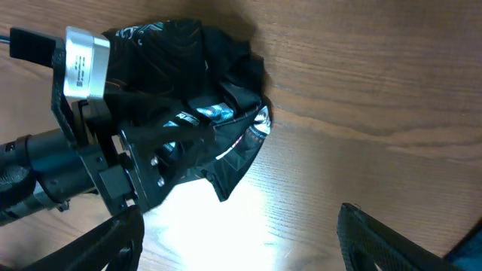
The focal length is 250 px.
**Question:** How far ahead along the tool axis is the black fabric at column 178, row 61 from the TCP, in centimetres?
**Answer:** Roughly 22.2 cm

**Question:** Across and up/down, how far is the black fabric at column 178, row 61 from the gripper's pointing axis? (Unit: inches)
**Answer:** Left 2.8 in / up 1.2 in

